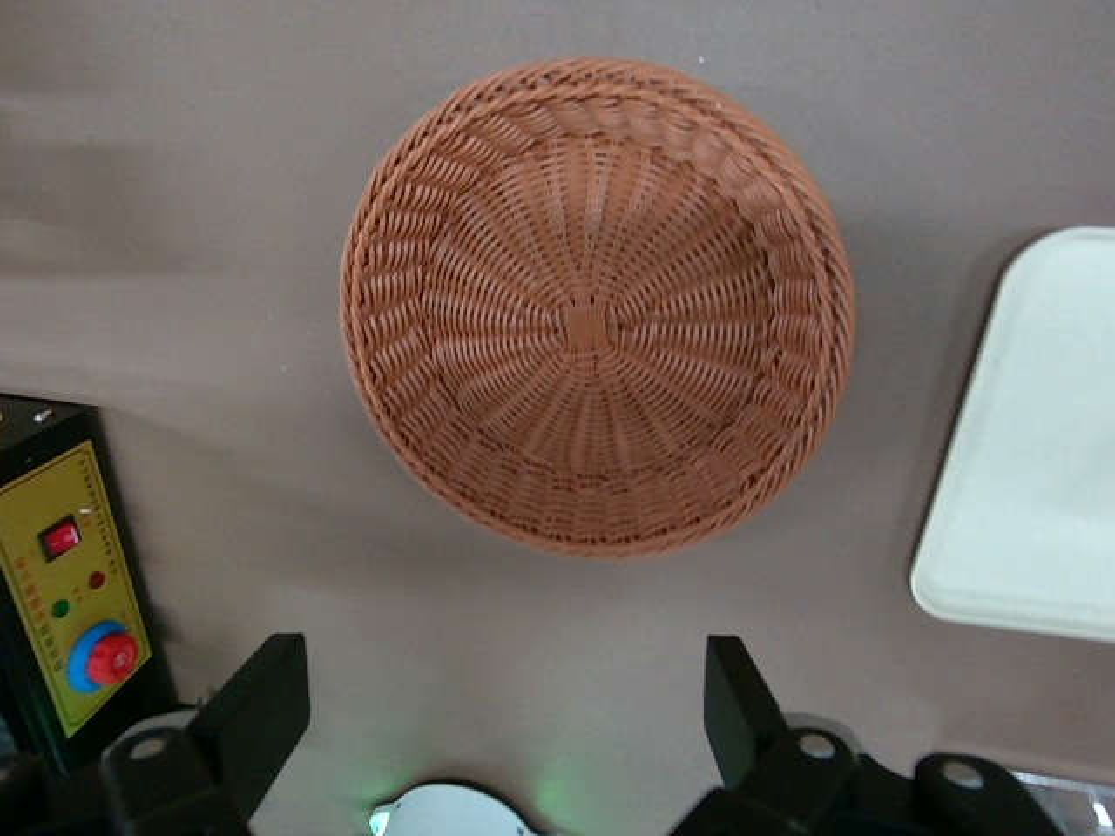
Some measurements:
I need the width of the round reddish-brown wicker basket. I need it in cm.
28.6 cm
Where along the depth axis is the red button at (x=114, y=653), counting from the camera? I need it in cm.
56.5 cm
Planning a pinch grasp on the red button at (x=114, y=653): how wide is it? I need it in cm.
3.7 cm
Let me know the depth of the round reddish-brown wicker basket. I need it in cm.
41.1 cm
